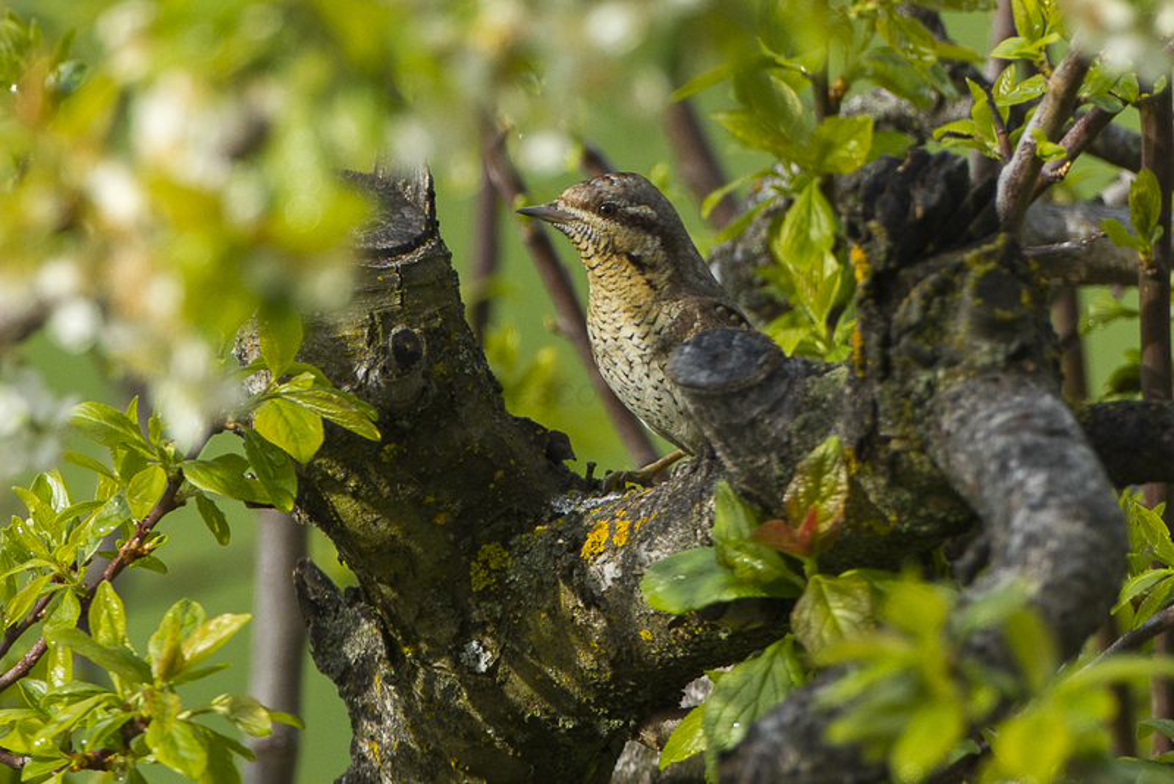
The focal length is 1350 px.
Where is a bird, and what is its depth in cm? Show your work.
Position in the image: (642, 295)
Edges: (603, 175), (691, 454)
Size in the image = √((691 − 603)² + (454 − 175)²) = 293 px
Physical size ≈ 7.5 cm
Distance = focal length × physical size ÷ size in the image = 1350 × 7.5 ÷ 293 = 34.6 cm
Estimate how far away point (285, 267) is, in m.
0.163
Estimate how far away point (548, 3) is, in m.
0.174
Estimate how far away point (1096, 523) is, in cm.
17.7
